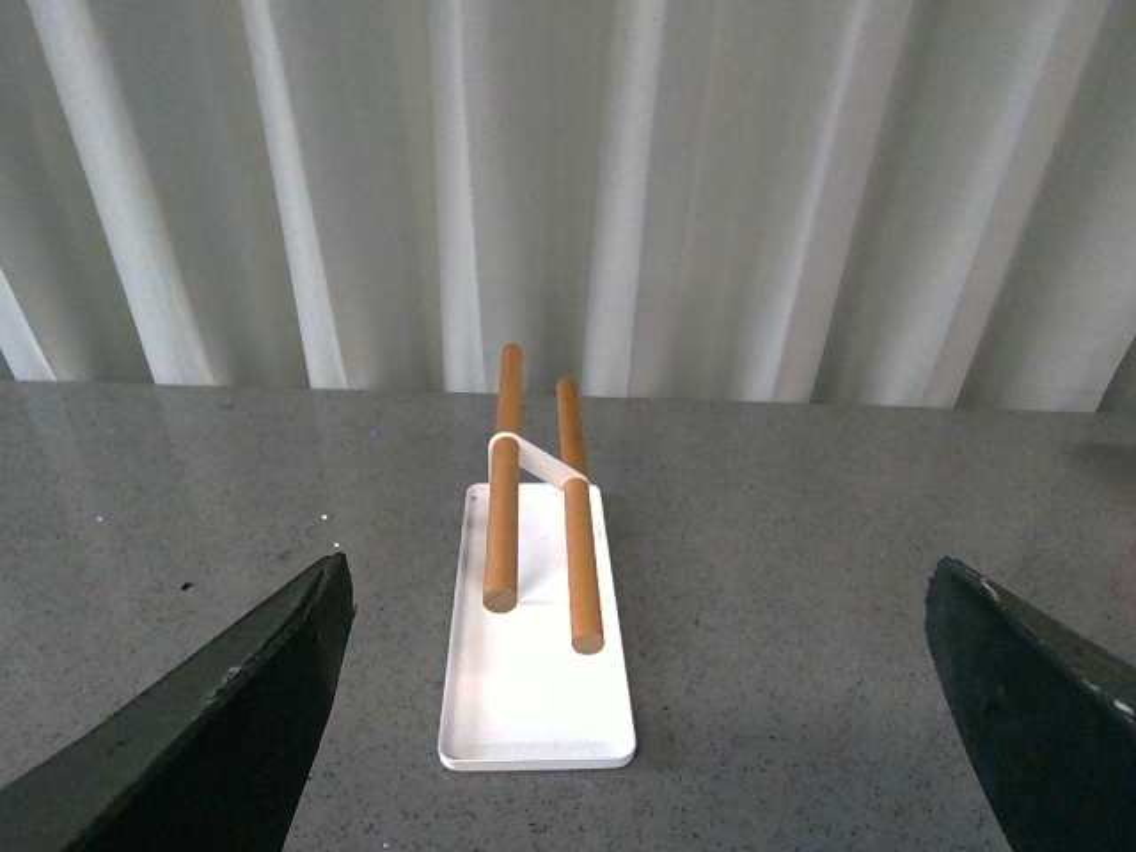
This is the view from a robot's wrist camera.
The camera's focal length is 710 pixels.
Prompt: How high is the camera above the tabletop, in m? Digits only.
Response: 0.340

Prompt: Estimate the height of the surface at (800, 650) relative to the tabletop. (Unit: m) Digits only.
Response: 0.000

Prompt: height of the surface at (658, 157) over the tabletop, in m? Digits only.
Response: 0.242

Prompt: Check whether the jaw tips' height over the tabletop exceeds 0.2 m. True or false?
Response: true

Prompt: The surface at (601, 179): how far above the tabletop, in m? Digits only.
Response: 0.220

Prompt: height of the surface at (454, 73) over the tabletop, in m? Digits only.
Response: 0.302

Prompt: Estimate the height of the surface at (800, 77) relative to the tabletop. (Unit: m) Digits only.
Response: 0.308

